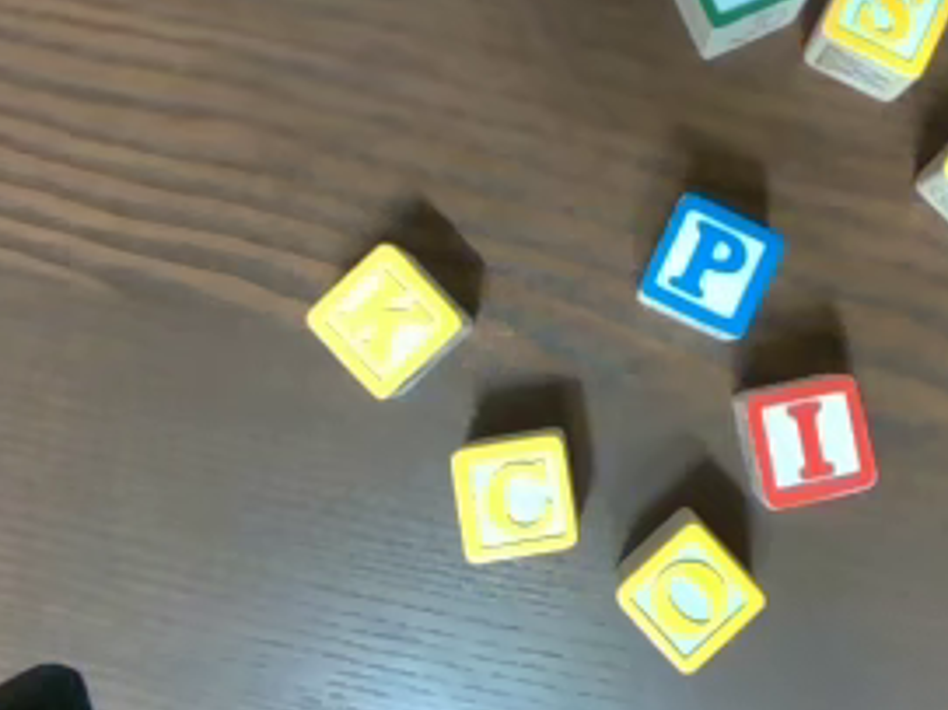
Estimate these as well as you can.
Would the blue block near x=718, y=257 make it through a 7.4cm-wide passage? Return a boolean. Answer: true
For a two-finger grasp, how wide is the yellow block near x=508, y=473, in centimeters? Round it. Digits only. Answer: 3
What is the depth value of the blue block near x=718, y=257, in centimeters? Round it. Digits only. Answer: 30
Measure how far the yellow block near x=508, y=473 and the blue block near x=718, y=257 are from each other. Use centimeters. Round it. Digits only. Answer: 8
